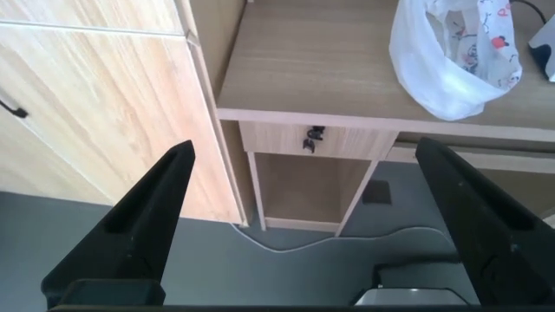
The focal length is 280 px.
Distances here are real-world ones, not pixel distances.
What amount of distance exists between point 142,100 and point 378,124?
403mm

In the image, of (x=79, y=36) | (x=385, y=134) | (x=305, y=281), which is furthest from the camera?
(x=305, y=281)

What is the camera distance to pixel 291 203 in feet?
3.249

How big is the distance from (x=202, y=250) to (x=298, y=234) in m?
0.351

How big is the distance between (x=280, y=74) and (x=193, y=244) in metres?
0.771

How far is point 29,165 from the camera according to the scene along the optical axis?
0.826 meters

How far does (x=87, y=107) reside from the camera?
549 mm

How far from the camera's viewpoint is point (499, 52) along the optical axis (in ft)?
1.496

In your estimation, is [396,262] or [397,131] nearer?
[397,131]

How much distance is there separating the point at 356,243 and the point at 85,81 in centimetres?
93.1

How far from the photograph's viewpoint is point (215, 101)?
0.515 metres

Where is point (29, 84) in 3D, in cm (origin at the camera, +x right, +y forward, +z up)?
(-43.9, 51.5, 14.0)

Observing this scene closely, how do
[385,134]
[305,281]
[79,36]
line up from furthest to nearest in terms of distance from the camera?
[305,281]
[385,134]
[79,36]

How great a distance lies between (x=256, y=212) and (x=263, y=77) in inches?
27.25

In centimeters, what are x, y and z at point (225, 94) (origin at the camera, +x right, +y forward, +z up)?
(-8.4, 48.2, 11.4)

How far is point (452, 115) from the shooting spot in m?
0.422

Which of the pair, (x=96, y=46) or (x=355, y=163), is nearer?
(x=96, y=46)

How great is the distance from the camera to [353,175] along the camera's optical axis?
800 mm

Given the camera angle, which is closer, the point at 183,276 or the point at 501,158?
the point at 501,158

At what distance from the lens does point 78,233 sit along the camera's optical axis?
1092 mm

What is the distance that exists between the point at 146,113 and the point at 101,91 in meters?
0.081

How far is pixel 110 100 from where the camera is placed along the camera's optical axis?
523 millimetres

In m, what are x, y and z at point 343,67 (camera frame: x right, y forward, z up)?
(0.121, 0.516, 0.170)
